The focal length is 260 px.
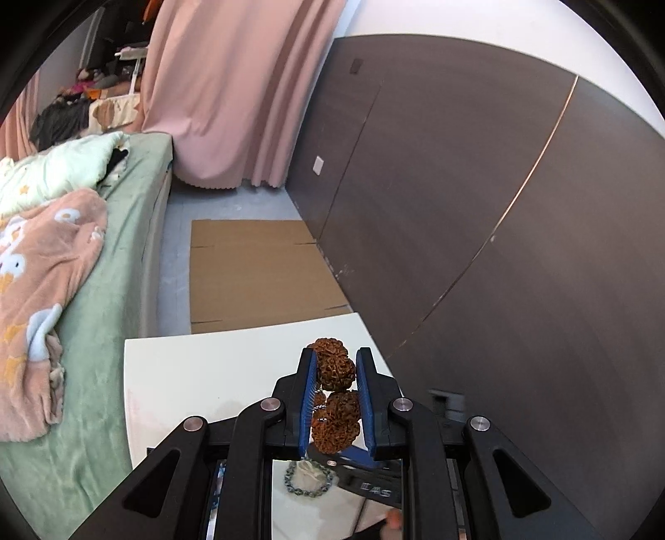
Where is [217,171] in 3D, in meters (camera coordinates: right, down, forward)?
(-0.676, -0.676, 1.254)

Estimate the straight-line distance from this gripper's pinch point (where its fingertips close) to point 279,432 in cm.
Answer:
6.4

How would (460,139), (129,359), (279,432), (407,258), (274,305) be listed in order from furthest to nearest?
(274,305) → (407,258) → (460,139) → (129,359) → (279,432)

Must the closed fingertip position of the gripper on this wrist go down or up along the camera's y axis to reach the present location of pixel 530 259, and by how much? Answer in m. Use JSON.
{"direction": "up", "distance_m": 0.102}

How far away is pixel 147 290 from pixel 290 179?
133.6 centimetres

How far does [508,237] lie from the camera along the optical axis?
1.687 feet

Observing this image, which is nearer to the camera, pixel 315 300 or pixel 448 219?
pixel 448 219

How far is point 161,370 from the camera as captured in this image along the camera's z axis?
0.297 m

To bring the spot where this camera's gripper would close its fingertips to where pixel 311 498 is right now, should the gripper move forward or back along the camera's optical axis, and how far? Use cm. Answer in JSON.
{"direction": "forward", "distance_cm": 11.7}

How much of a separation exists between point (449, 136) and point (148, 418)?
0.936m

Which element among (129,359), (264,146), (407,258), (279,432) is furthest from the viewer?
(264,146)

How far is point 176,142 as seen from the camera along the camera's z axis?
3.280 ft

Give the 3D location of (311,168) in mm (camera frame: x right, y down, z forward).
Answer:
(-138, -692, 1363)

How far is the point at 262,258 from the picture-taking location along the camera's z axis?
1.168 metres

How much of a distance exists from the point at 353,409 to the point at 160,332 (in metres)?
0.891

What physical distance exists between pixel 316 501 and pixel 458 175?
2.602ft

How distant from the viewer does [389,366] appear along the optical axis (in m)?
0.935

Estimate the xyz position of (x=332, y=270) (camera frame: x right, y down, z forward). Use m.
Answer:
(-0.013, -0.087, 1.254)

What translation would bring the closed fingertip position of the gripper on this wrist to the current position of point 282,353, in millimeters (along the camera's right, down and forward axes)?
(-83, 69, 264)

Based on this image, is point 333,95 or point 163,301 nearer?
point 163,301

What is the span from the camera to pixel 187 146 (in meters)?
1.062

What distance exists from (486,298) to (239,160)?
1.421 metres

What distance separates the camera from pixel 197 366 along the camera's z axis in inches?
12.88

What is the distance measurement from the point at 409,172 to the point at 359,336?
600mm

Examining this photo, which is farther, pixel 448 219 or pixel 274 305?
pixel 274 305

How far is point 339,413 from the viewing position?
4.66 inches

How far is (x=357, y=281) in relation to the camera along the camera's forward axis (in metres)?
1.081
